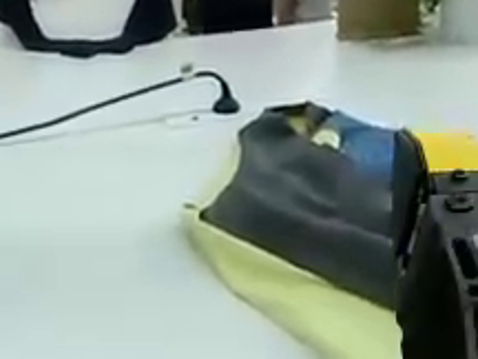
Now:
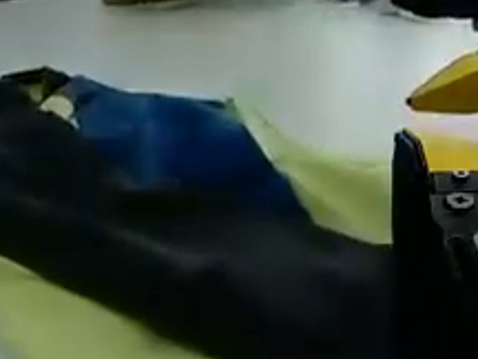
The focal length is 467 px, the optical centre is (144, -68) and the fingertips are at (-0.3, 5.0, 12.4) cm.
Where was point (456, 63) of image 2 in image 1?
out of view
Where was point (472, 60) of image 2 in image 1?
out of view
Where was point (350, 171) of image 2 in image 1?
out of view
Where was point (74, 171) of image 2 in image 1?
[354, 196]
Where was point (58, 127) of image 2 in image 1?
[332, 157]
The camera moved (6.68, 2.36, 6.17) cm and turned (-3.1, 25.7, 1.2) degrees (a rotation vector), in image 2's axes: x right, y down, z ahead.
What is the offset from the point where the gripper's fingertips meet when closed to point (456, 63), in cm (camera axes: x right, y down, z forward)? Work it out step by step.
Same point in image 1: out of view, so can't triangulate
Estimated depth ≈ 19.0 cm
Right of the camera ≈ 15.8 cm
Down from the camera ≈ 6.6 cm
Offset = (right, down, depth) - fingertips = (15.8, 6.6, 19.0) - (-0.3, 5.0, 12.4) = (16.1, 1.6, 6.6) cm
Would the fingertips close on that exact spot? no
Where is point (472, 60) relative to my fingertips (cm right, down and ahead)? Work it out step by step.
Same point in image 1: out of view, so can't triangulate
Estimated depth ≈ 18.5 cm
Right of the camera ≈ 16.5 cm
Down from the camera ≈ 6.5 cm
Offset = (right, down, depth) - fingertips = (16.5, 6.5, 18.5) - (-0.3, 5.0, 12.4) = (16.8, 1.5, 6.1) cm
Would the fingertips close on that exact spot? no
